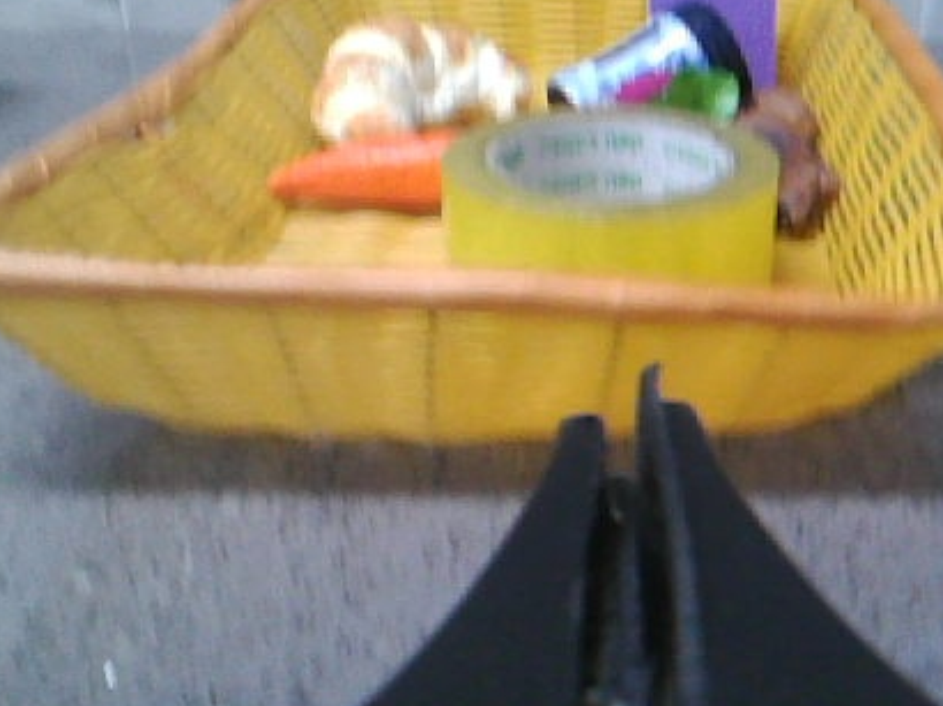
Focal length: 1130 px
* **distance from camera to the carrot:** 442 mm
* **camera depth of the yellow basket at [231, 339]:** 288 mm
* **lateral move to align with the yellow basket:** 100 mm left
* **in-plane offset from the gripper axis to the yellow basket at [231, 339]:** 100 mm left, 66 mm down
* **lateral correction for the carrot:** 89 mm left
